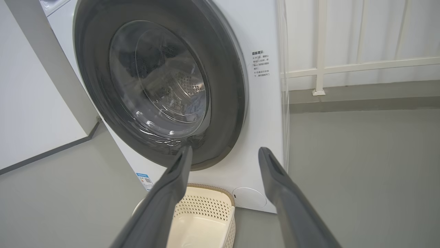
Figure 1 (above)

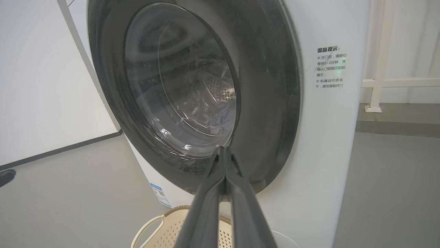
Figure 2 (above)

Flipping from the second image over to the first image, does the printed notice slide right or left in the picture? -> left
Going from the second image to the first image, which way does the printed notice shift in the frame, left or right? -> left
